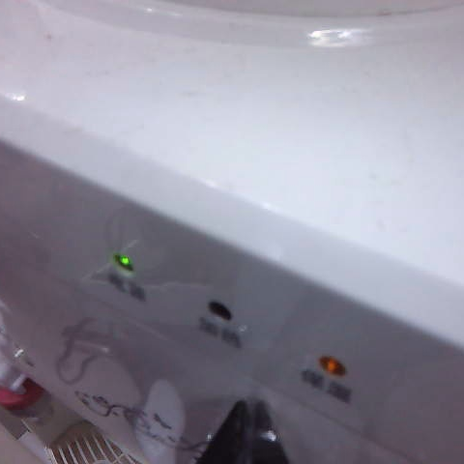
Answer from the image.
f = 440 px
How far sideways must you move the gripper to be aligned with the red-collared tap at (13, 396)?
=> Around 140 millimeters left.
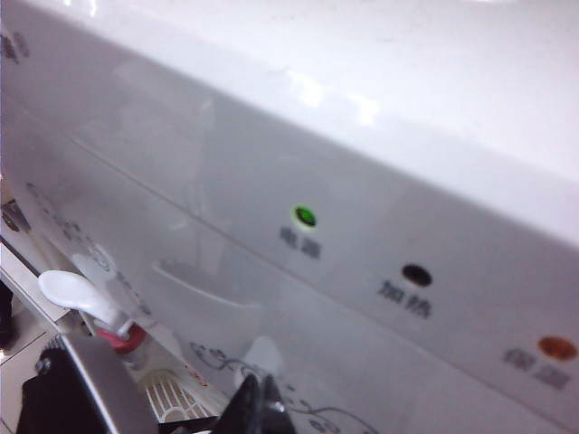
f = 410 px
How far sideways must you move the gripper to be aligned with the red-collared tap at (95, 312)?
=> Around 101 millimeters left.
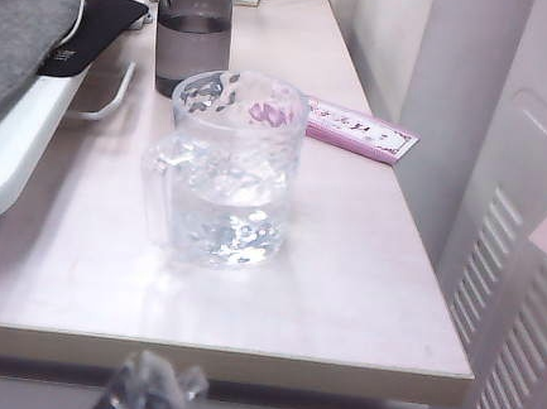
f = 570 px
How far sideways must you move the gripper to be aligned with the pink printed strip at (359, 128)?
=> Around 150 millimeters right.
